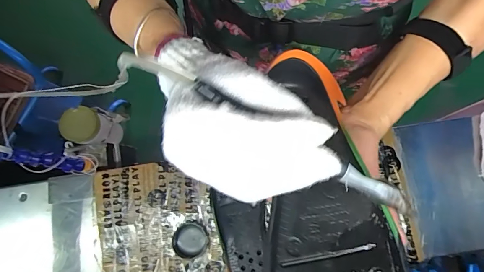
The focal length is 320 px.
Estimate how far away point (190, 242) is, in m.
0.576
